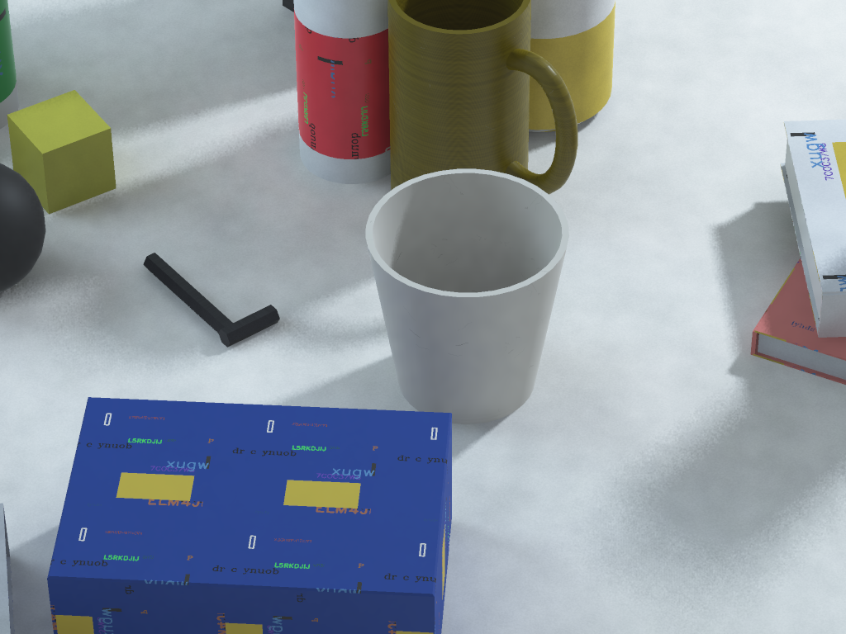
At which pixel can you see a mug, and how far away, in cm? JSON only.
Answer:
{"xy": [470, 91], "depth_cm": 141.3}

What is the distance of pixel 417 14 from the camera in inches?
57.15

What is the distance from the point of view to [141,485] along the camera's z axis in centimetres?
124.8

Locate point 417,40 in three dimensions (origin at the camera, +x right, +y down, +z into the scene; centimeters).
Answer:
(-0.2, -12.4, 140.2)

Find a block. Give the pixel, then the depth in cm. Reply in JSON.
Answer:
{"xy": [62, 150], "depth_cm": 146.0}

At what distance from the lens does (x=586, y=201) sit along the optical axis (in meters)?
1.483

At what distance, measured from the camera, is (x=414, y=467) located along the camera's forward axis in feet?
4.118

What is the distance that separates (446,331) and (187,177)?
0.752 feet

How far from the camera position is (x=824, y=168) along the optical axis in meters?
1.436

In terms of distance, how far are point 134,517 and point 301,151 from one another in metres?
0.317

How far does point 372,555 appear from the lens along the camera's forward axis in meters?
1.218

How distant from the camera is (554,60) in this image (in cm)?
149.0

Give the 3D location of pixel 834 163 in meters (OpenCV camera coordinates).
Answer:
(0.189, -0.071, 1.439)

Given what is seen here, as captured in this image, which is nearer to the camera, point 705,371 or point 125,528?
point 125,528

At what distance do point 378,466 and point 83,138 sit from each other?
0.289m

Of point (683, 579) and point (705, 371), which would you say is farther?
point (705, 371)

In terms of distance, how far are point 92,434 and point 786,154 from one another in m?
0.386

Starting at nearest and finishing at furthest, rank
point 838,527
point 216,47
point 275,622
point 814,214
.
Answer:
1. point 275,622
2. point 838,527
3. point 814,214
4. point 216,47

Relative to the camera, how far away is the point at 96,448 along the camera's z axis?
1265 millimetres
